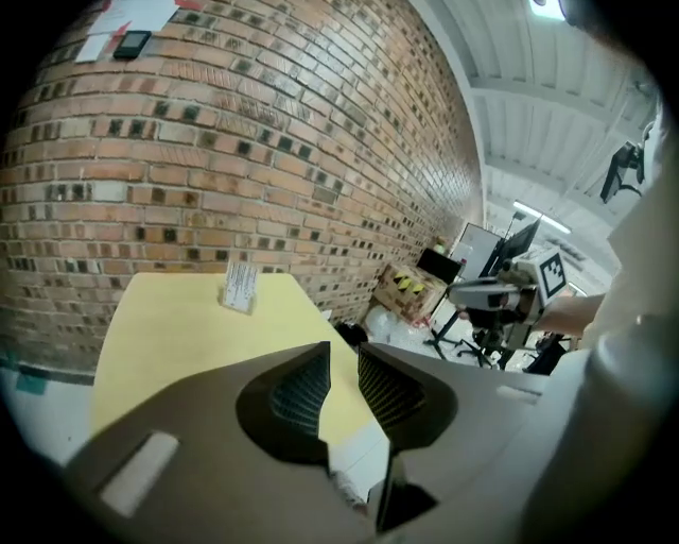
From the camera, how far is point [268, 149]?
About 404 millimeters from the camera.
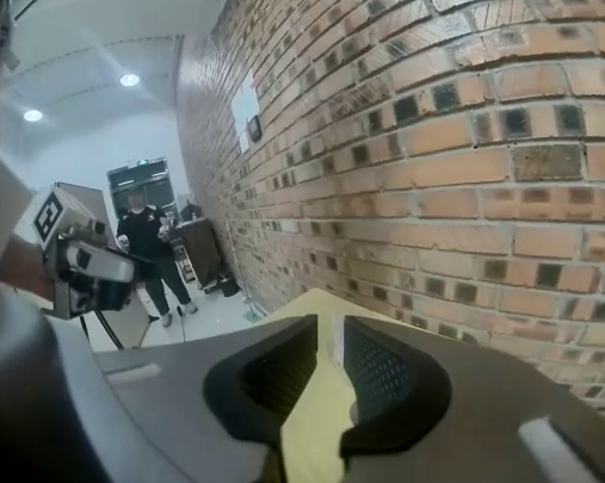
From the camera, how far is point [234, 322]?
About 1908 millimeters from the camera.
